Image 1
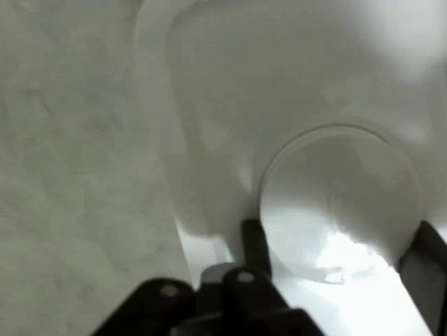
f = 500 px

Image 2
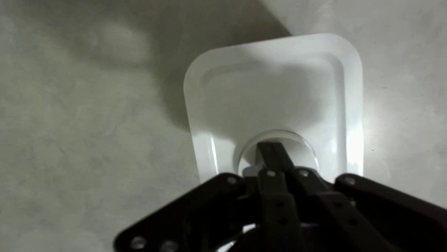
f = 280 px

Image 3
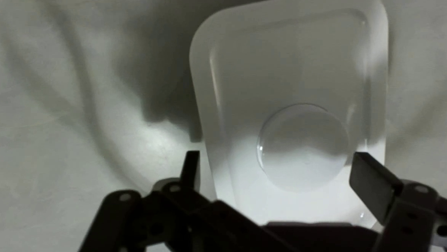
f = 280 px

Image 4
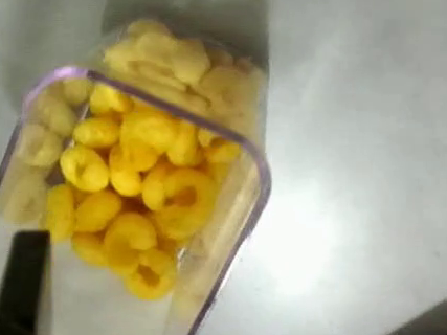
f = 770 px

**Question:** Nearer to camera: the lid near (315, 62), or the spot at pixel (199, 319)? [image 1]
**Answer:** The spot at pixel (199, 319)

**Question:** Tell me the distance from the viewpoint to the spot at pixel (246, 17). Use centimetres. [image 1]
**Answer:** 15.8 cm

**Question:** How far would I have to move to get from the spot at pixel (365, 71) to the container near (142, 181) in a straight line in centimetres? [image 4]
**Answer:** 13.6 cm

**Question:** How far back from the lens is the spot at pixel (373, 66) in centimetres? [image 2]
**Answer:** 31.2 cm

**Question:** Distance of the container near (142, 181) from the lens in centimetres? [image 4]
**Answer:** 40.6 cm

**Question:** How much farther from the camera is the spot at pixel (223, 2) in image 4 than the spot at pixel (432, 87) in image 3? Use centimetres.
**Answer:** 22.9 cm

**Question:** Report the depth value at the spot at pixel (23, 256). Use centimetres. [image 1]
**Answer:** 54.2 cm

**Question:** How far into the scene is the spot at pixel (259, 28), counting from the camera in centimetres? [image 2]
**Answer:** 31.1 cm

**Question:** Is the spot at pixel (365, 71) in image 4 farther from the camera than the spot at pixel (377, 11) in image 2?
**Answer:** Yep

